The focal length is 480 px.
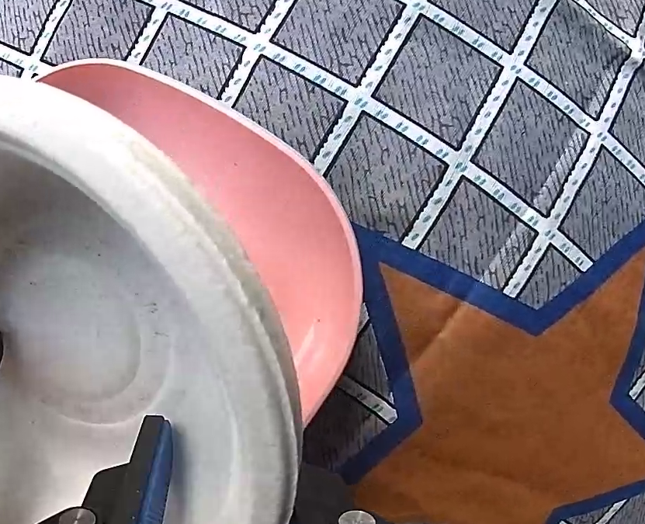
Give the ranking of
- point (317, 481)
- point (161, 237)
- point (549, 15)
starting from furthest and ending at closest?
point (549, 15)
point (317, 481)
point (161, 237)

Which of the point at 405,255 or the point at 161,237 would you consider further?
the point at 405,255

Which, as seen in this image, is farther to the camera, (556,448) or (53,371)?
(556,448)

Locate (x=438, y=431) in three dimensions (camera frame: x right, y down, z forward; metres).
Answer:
(0.049, 0.066, 0.182)

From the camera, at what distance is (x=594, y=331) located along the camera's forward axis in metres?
0.175

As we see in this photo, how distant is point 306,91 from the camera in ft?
0.554

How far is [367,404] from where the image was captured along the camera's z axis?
0.184 metres

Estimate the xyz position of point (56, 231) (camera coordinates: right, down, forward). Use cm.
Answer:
(-6.7, -0.9, 10.8)

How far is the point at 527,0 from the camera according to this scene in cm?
15.9

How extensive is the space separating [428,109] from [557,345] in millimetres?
104

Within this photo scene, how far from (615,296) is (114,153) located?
0.190m

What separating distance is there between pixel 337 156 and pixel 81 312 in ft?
0.342

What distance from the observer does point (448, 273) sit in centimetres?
17.6

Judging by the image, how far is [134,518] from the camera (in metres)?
0.072

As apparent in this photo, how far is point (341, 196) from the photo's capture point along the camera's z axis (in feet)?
0.579

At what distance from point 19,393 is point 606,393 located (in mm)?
229

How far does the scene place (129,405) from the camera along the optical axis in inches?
4.86

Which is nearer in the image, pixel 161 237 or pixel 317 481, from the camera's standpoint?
pixel 161 237

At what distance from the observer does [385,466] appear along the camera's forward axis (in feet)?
0.610

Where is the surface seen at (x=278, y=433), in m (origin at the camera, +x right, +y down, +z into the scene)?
(-0.007, 0.028, 0.075)

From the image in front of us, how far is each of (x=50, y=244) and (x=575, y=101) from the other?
0.629ft

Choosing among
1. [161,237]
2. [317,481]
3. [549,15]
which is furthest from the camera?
[549,15]

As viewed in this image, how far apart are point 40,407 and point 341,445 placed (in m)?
0.119
